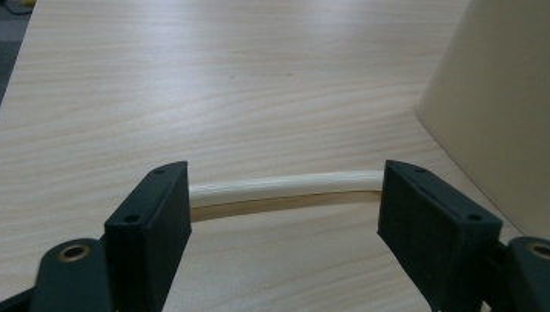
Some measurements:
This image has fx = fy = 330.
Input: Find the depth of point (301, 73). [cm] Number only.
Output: 28.2
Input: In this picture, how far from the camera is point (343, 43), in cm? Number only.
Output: 33.1
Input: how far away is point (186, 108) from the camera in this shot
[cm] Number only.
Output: 22.9
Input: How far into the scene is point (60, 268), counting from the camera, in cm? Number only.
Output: 5.9
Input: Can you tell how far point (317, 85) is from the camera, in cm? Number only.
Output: 27.3
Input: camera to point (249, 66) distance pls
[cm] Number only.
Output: 27.7
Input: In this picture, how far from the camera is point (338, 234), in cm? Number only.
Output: 17.8
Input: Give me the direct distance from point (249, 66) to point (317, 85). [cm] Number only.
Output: 5.8
